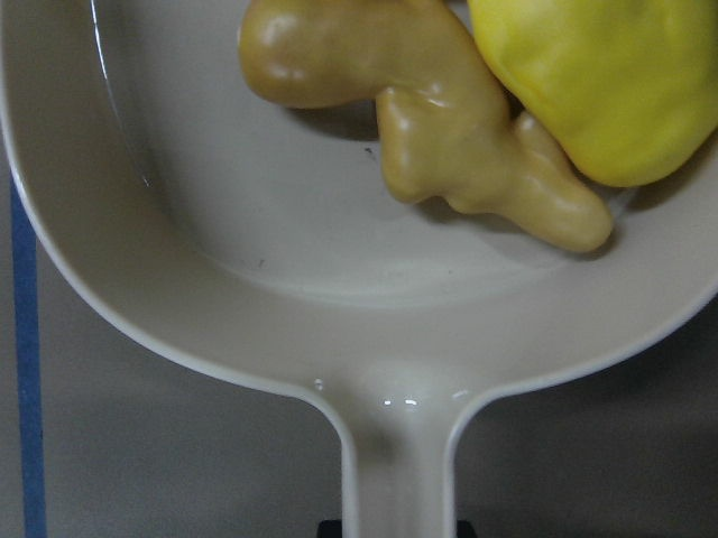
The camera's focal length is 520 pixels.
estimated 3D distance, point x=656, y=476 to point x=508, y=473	58 mm
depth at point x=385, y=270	186 mm
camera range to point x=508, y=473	209 mm
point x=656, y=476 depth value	207 mm
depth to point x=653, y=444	205 mm
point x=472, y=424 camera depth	207 mm
